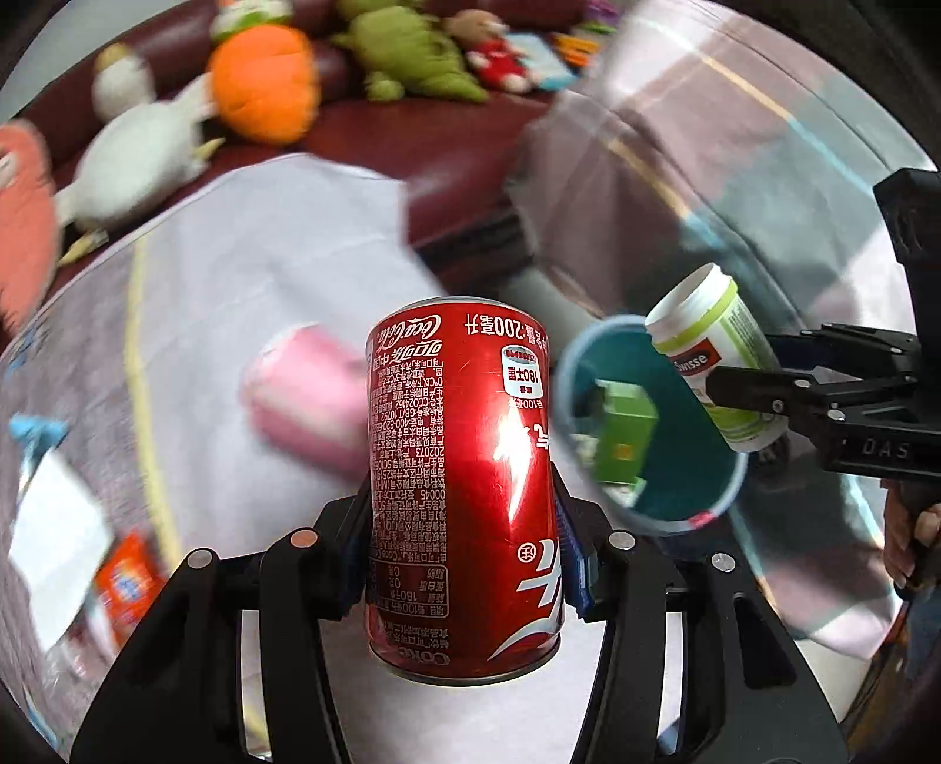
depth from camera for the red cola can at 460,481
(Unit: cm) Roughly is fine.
8 centimeters
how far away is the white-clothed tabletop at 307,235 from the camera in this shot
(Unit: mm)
292 millimeters
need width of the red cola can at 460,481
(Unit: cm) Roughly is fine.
5 centimeters
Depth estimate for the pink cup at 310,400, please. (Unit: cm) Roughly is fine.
16 centimeters
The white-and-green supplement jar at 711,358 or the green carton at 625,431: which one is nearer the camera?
the white-and-green supplement jar
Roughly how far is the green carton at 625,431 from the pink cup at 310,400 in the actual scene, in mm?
335 millimeters
